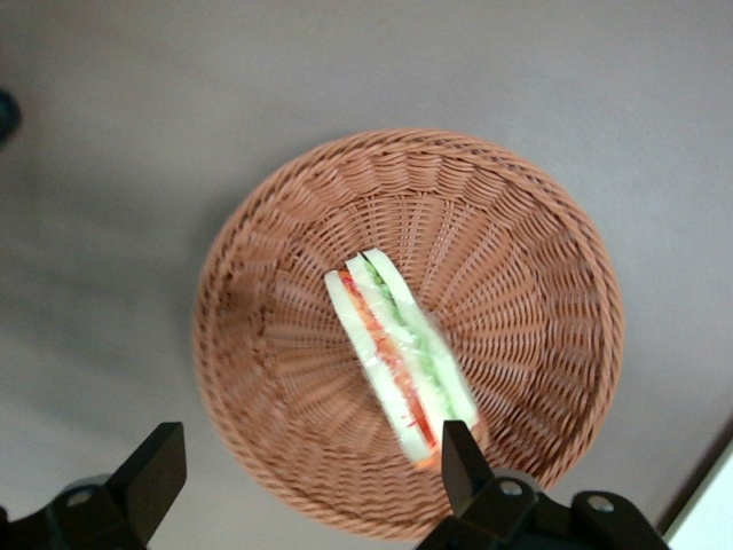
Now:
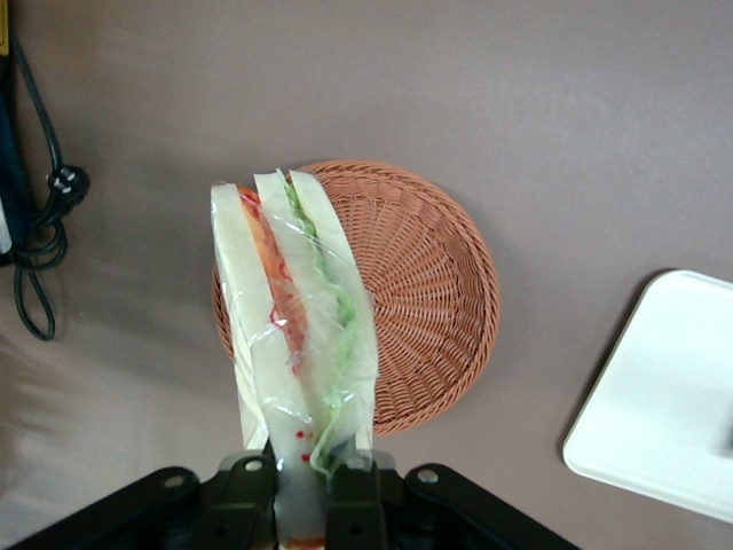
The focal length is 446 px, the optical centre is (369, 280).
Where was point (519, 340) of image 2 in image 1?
[611, 417]
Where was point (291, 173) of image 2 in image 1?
moved
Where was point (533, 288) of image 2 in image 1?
[641, 347]
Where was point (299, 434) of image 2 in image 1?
moved
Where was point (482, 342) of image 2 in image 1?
[588, 422]
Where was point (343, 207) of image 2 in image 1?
[405, 205]
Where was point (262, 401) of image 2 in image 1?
moved
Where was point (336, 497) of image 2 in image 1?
on the gripper
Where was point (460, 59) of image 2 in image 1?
[602, 20]
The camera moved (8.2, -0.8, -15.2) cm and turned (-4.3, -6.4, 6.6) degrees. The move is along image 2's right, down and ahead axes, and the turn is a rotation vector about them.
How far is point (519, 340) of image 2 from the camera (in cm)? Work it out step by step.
Match in image 1: (611, 417)
Lens distortion: small
Without the rotation = (611, 417) rotated by (4.3, 6.4, -6.6) degrees = (688, 357)
Shift in x = 688 - 519 = 169 px
Pixels from centre = 688 - 369 = 319 px
Depth = (focal length × move right - pixels from centre × move ahead) / shift = (446 × 8.2 - 319 × (-15.2)) / 169 = (3657.2 - (-4848.8)) / 169 = 8506 / 169 = 50.3 cm
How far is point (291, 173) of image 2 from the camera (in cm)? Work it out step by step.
Match in image 1: it moved, so can't triangulate
Depth ≈ 18.7 cm
